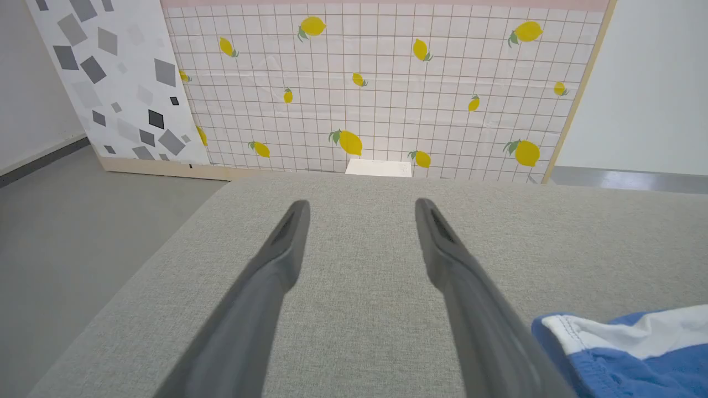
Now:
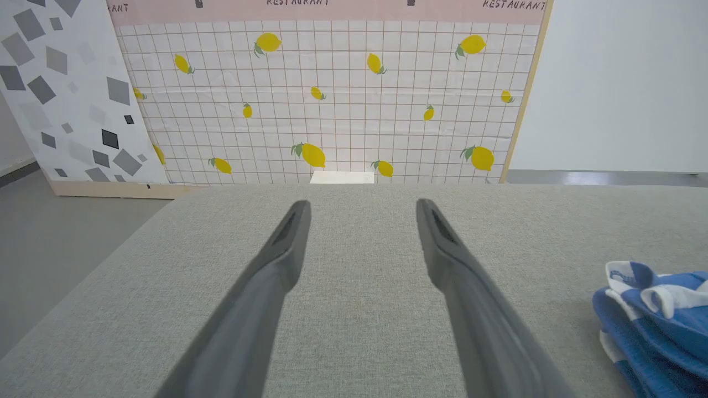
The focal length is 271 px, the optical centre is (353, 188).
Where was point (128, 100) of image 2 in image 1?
[174, 82]
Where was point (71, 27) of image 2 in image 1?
[122, 8]
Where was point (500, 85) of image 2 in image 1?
[554, 76]
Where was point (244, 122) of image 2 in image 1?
[284, 107]
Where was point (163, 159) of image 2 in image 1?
[205, 140]
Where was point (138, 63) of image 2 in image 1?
[184, 45]
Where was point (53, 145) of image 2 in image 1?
[103, 123]
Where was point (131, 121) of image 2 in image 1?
[177, 103]
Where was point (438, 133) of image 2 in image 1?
[482, 125]
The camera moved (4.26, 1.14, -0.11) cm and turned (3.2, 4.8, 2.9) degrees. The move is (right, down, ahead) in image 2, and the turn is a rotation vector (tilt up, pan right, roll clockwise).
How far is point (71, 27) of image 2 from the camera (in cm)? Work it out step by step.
In image 1: (122, 8)
Lens distortion: too large to triangulate
Estimated depth ≈ 76.1 cm
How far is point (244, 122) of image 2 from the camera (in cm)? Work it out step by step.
In image 1: (284, 107)
Lens distortion: small
Without the rotation = (284, 107) rotated by (-3.2, -4.8, -2.9) degrees = (257, 126)
Disparity in x = 257 − 244 = 13 px
Pixels from centre = 257 − 353 = -96 px
Depth = (focal length × move right − pixels from centre × move ahead) ÷ disparity = (271 × 4.26 − (-96) × (-0.11)) ÷ 13 = (1154.46 − 10.56) ÷ 13 = 1143.9 ÷ 13 = 88.0 cm
